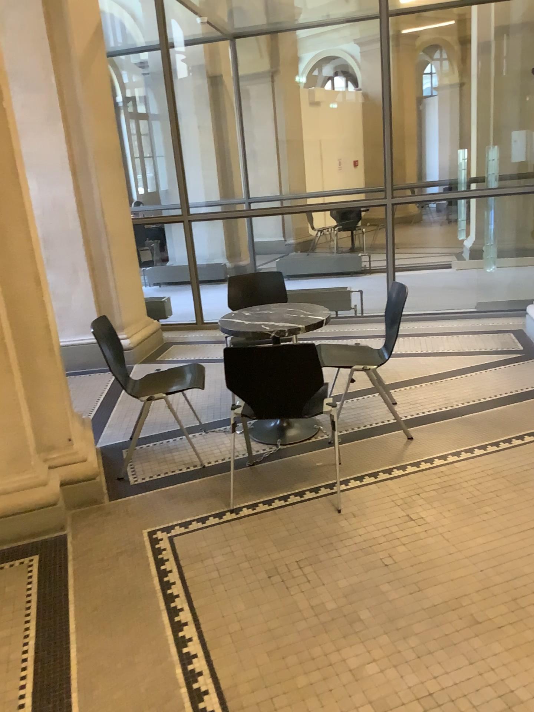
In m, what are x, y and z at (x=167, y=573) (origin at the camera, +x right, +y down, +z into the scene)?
(-0.39, 0.90, 2.36)

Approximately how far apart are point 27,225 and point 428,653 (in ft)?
7.83

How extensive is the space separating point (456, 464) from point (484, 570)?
0.83 m

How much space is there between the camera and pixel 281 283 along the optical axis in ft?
14.4

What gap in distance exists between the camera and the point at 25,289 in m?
2.70

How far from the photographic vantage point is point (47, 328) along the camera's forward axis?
2814 millimetres

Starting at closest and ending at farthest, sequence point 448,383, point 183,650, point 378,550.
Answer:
point 183,650
point 378,550
point 448,383

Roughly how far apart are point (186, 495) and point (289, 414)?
0.72 m

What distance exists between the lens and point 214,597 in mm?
2197

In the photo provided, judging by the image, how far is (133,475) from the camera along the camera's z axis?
3.20 m

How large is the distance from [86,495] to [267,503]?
881 millimetres

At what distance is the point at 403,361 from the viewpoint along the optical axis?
457 cm

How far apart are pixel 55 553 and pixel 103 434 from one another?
4.27 feet

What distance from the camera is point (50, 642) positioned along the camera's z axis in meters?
2.07

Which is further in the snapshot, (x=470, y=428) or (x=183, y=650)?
(x=470, y=428)

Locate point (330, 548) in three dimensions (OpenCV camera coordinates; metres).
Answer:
(0.27, 0.82, 2.44)

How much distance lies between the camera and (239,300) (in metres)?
4.27

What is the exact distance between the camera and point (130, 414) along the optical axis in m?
4.11

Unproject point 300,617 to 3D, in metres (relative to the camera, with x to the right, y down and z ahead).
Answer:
(0.12, 0.94, 2.07)

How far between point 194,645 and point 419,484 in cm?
135

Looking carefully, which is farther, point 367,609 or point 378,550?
point 378,550

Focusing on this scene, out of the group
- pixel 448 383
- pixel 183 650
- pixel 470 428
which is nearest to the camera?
pixel 183 650

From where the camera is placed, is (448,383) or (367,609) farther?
(448,383)
